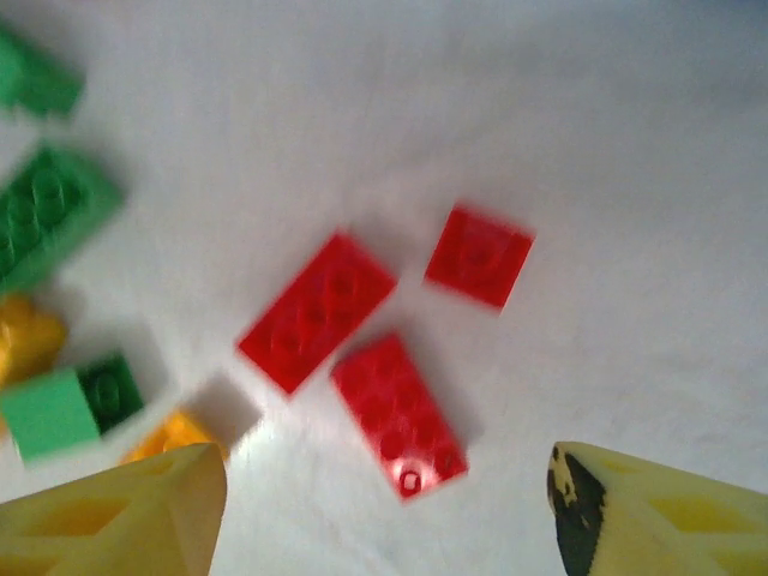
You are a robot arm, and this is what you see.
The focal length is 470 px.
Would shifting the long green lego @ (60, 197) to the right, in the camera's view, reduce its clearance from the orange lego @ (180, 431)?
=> yes
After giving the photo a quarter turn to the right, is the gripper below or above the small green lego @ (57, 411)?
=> below
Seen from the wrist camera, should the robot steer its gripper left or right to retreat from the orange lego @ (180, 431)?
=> right
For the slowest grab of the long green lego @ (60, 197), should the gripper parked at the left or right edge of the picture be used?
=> right
